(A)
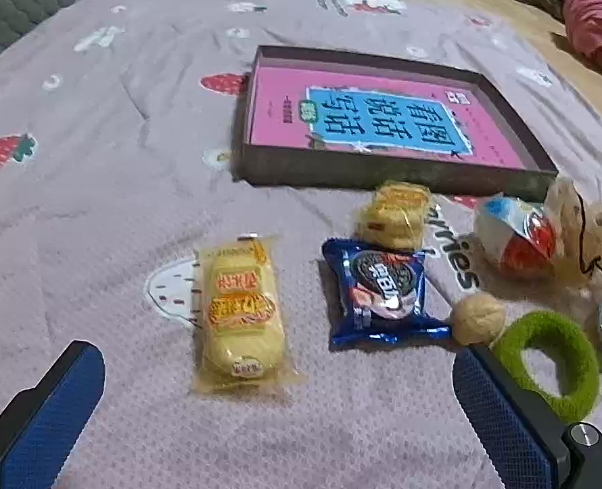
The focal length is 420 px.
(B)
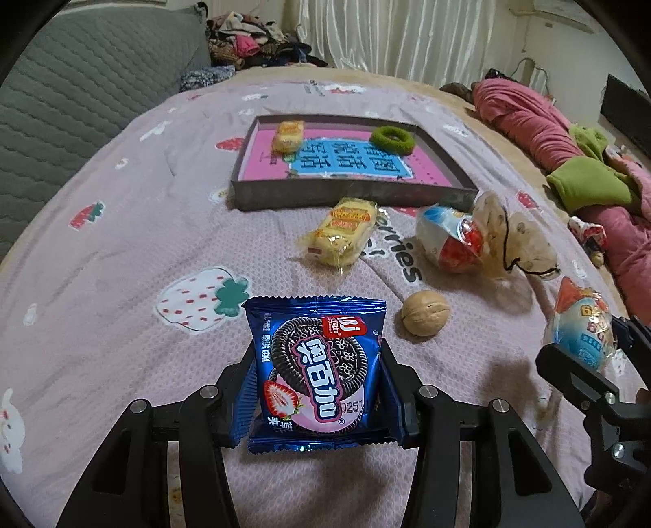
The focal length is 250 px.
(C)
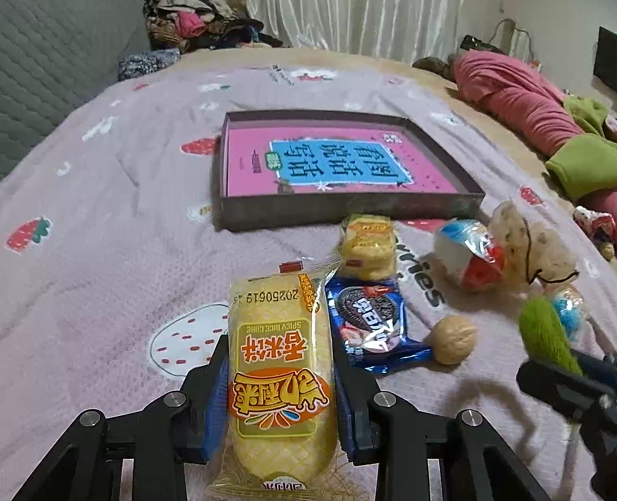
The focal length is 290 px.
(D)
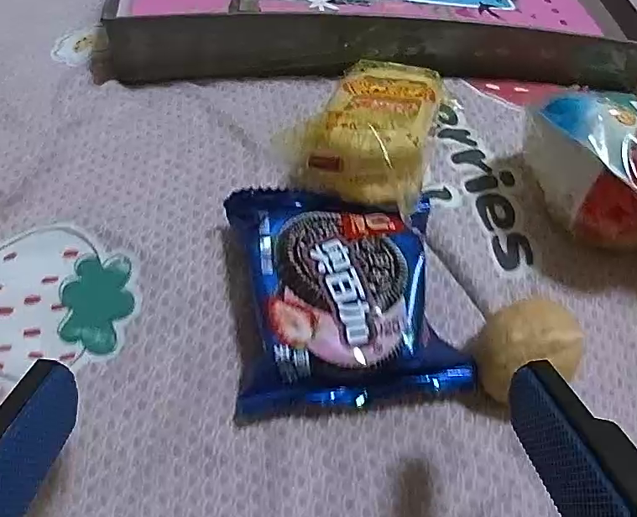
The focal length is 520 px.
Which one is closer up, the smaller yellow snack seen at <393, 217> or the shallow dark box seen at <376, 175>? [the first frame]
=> The smaller yellow snack
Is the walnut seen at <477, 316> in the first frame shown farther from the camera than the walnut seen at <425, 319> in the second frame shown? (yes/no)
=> Yes
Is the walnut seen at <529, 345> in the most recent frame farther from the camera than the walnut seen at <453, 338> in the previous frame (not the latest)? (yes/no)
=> No
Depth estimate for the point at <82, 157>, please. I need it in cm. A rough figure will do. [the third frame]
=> 33 centimetres
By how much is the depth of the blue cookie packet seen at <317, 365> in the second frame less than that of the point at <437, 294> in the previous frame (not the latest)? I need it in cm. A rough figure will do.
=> 12 centimetres
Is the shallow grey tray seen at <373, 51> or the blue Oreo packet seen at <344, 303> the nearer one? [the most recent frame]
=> The blue Oreo packet
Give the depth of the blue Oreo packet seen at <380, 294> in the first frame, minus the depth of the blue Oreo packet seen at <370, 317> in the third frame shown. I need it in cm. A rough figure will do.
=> 6 centimetres
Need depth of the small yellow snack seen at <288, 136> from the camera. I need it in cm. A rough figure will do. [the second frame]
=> 32 centimetres
